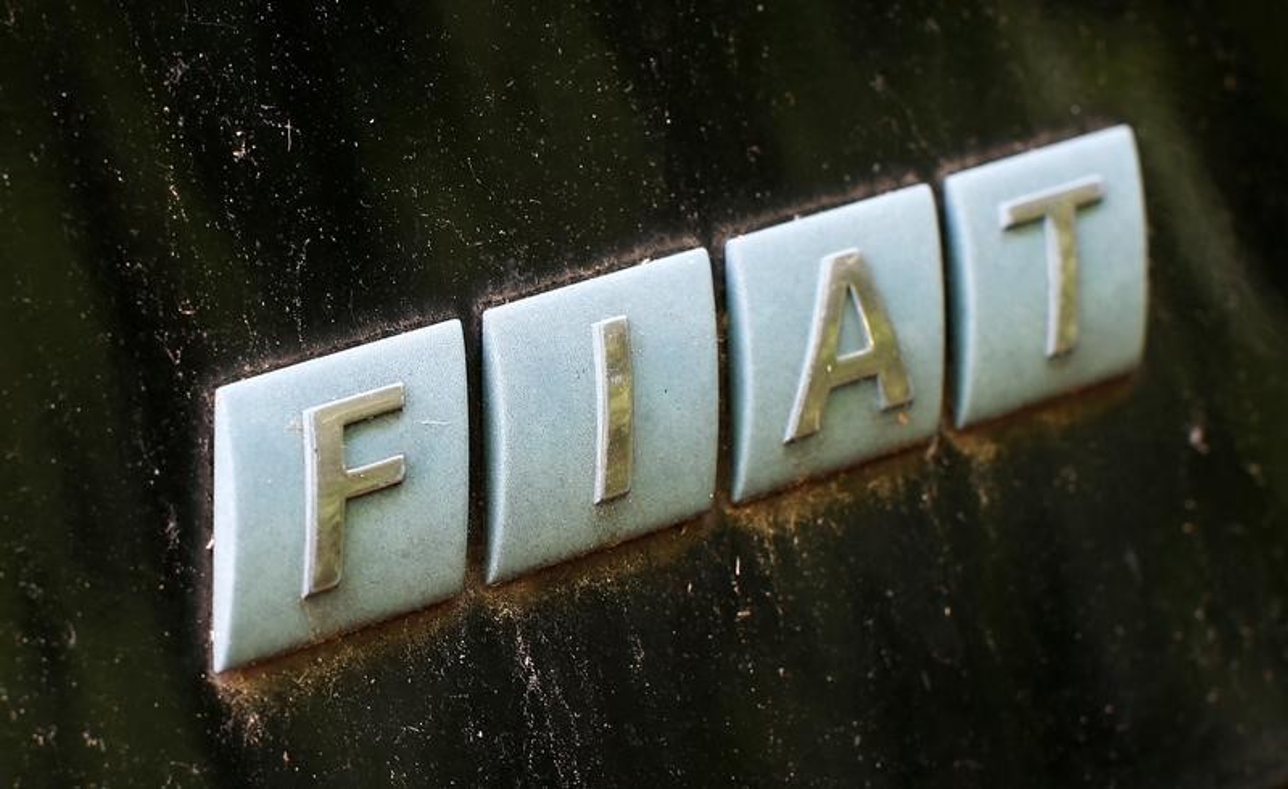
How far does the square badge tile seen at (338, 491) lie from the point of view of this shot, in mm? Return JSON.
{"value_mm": 267}
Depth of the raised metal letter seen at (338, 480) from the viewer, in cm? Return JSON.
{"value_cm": 26.7}
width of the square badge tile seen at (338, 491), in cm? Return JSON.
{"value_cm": 2.8}
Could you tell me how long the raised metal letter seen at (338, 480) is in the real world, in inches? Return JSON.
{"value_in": 0.8}
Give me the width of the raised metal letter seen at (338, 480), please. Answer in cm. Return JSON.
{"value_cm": 0.9}
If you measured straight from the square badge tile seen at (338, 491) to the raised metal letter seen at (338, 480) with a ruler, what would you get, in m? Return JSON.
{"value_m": 0.001}
